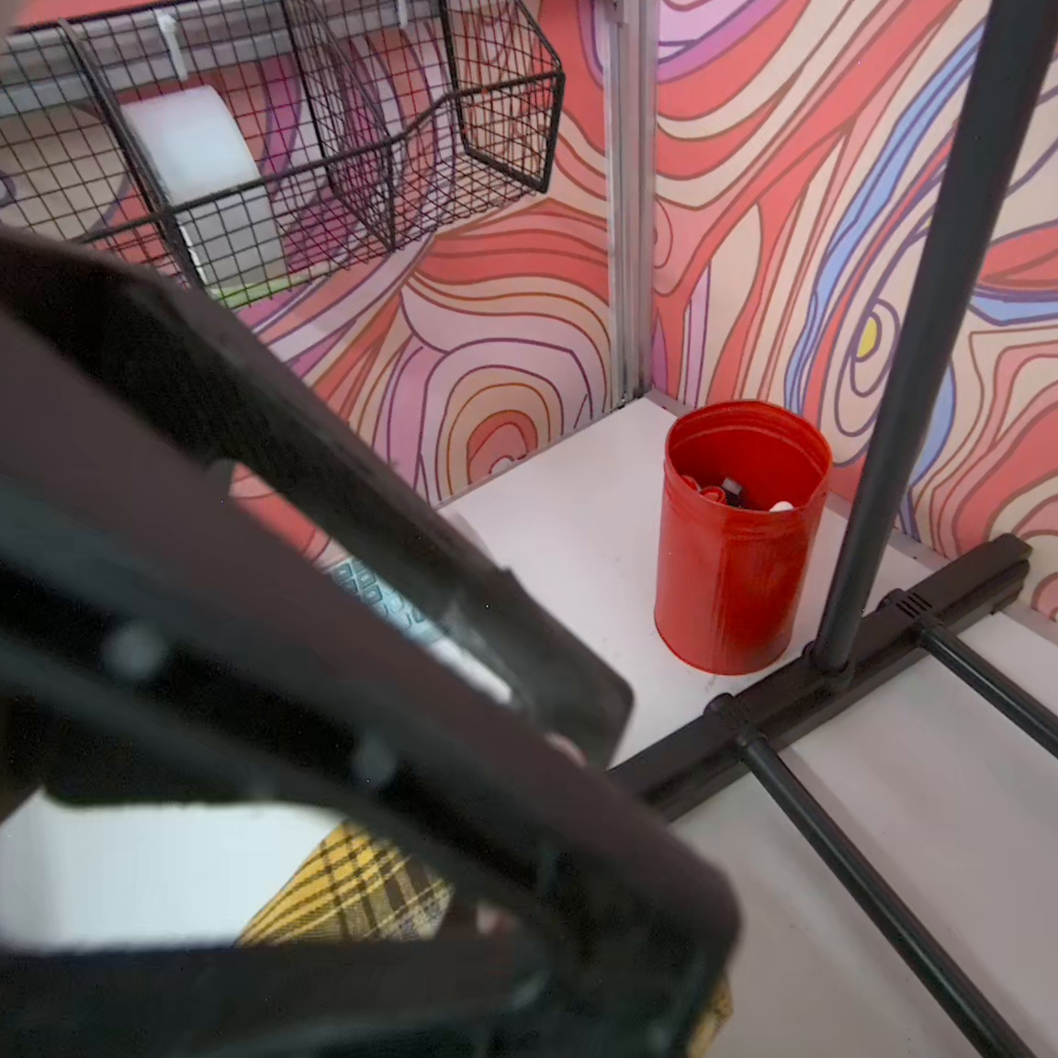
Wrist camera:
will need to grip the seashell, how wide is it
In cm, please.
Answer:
Not in view.
What distance separates the round tub from the camera, in cm?
Answer:
38.8
